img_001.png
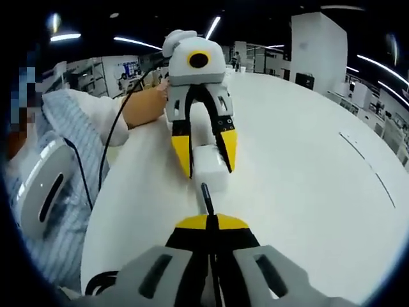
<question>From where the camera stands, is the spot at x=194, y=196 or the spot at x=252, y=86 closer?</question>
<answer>The spot at x=194, y=196</answer>
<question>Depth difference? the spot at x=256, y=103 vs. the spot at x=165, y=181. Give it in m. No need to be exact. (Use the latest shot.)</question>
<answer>Approx. 0.25 meters</answer>
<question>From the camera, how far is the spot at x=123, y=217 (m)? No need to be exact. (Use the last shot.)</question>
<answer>Approx. 0.13 meters</answer>
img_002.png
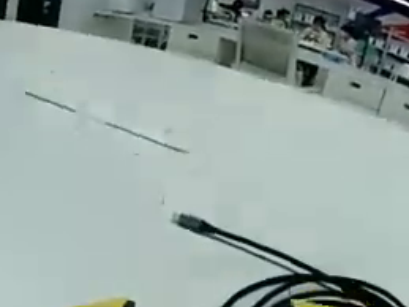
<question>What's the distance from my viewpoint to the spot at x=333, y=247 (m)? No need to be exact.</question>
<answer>Approx. 0.27 meters</answer>
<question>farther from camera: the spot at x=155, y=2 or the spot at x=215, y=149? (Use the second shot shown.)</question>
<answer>The spot at x=155, y=2</answer>
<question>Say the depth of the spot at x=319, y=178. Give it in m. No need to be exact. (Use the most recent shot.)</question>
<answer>Approx. 0.40 meters</answer>
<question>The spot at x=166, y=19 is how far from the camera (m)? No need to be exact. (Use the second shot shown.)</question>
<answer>Approx. 2.45 meters</answer>
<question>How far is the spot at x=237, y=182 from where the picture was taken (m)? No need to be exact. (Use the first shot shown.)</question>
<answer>Approx. 0.17 meters</answer>
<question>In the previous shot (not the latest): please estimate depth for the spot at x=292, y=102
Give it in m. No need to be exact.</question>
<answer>Approx. 0.46 meters</answer>
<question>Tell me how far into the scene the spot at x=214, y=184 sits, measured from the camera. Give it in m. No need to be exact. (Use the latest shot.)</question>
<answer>Approx. 0.33 meters</answer>
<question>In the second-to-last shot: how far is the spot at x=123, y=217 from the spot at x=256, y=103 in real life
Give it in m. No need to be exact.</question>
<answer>Approx. 0.47 meters</answer>
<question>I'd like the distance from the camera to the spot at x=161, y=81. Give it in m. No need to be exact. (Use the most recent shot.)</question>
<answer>Approx. 0.66 meters</answer>
